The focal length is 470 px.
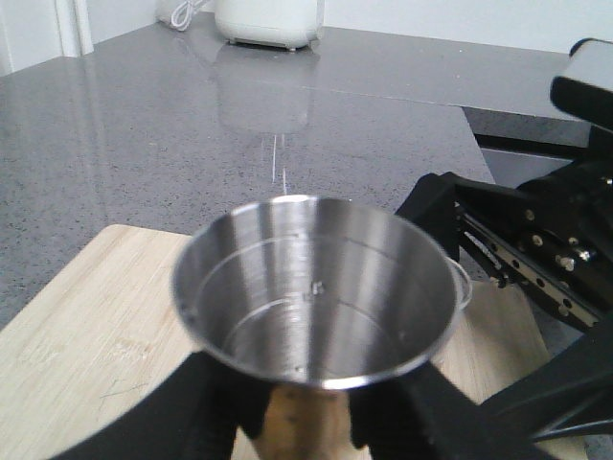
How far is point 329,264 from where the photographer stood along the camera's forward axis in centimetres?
10.4

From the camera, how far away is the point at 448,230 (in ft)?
0.854

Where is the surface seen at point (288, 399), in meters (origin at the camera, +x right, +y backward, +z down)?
(-0.003, -0.070, 0.028)

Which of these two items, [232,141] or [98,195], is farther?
[232,141]

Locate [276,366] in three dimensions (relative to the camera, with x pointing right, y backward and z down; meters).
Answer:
(-0.007, -0.111, 0.037)

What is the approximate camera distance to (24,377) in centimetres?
21.5

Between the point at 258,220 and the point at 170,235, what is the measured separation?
238 mm

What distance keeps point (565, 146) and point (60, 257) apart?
2.253 ft

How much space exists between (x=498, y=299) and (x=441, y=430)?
23.9cm

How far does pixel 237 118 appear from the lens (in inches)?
22.90

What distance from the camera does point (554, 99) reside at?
20.3 centimetres

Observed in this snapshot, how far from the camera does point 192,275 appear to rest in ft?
0.280

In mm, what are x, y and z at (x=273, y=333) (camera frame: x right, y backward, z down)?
(-8, -110, 29)

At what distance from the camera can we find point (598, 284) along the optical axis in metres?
0.201

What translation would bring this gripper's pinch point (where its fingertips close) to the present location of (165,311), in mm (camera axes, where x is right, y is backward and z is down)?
(-77, -142, 22)

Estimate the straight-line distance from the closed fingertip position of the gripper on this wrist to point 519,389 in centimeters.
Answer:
9.7

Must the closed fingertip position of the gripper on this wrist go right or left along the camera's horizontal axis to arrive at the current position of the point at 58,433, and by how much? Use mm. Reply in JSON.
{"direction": "left", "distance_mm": 100}

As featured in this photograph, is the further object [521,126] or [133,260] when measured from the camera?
[521,126]

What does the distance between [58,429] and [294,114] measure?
0.475m

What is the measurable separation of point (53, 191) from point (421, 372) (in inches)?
15.16

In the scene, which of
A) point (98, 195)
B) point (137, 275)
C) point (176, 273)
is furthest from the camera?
point (98, 195)

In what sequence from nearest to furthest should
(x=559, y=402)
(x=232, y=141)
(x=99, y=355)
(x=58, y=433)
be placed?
(x=559, y=402) < (x=58, y=433) < (x=99, y=355) < (x=232, y=141)

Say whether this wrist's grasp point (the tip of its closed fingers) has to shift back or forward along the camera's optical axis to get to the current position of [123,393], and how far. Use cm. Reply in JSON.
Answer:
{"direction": "forward", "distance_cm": 9.6}

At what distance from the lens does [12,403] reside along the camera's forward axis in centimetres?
20.3

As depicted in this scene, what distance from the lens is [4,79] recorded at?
24.78 inches

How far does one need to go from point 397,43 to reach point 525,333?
0.966 metres
